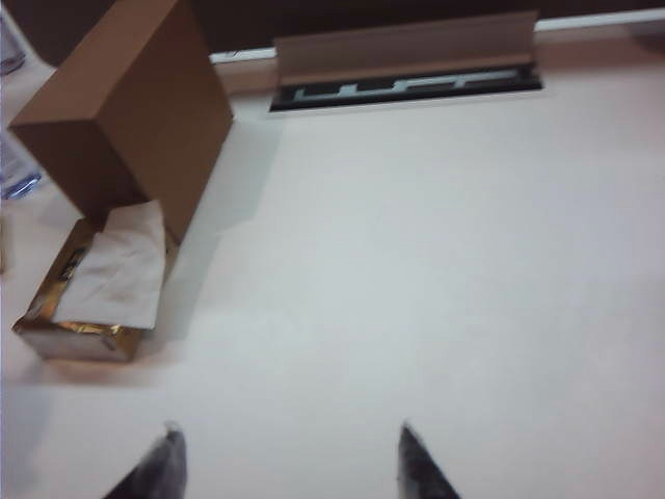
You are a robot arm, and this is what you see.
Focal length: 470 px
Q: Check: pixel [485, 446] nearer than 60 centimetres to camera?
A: yep
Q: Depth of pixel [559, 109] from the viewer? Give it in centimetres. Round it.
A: Somewhere near 59 centimetres.
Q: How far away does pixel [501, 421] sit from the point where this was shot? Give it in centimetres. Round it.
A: I'd estimate 37 centimetres.
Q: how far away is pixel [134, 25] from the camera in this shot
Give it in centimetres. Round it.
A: Roughly 51 centimetres from the viewpoint.
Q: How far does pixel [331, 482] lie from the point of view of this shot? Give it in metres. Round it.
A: Estimated at 0.36 metres.
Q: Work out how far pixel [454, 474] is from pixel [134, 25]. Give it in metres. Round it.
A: Straight line: 0.53 metres.
